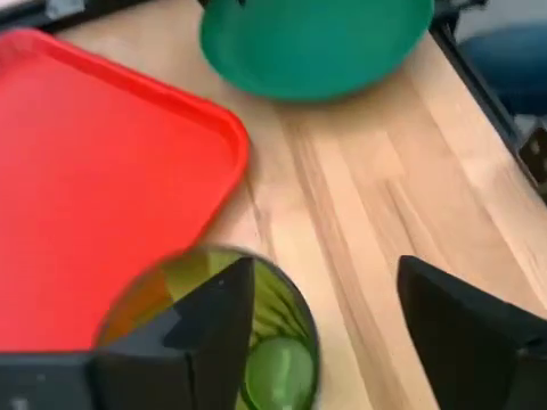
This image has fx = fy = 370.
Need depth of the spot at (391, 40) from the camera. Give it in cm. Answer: 38cm
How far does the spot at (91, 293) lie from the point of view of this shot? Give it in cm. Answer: 34cm
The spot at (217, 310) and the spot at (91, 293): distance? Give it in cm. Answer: 31cm
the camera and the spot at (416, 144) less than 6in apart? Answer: No
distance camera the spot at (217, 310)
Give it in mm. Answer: 72mm
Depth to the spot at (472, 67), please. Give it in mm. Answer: 357mm
